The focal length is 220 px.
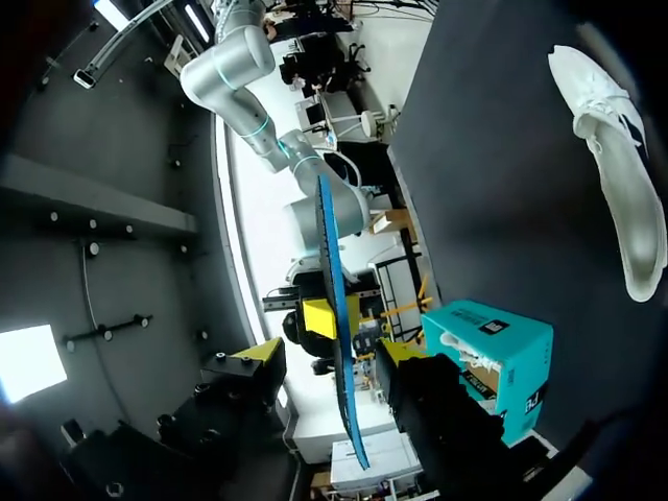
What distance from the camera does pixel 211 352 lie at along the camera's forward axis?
275.0cm

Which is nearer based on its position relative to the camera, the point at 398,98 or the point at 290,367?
the point at 398,98

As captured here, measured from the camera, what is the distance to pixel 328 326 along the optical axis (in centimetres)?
15.5

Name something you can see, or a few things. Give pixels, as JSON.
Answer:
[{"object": "insole", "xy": [336, 346]}]

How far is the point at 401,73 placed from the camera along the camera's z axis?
1.576 m

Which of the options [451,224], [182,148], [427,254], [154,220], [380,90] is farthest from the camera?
[182,148]

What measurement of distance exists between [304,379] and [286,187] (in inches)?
122.17

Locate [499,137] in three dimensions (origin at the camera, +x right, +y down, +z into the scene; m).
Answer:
(0.315, -0.224, 0.280)

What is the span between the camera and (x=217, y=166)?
2955mm

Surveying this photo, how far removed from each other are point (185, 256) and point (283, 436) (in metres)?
3.266

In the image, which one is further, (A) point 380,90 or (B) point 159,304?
(A) point 380,90

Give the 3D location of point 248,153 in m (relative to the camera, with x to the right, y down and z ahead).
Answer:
(-1.406, -1.721, 3.258)

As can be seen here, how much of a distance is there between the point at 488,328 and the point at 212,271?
130.56 inches

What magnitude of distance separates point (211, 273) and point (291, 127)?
268.3 centimetres

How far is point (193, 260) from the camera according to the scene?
9.535 feet

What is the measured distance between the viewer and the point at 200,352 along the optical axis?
2.542 m

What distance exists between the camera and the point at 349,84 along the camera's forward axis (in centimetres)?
269.3

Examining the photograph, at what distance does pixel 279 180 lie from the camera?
323.7 cm
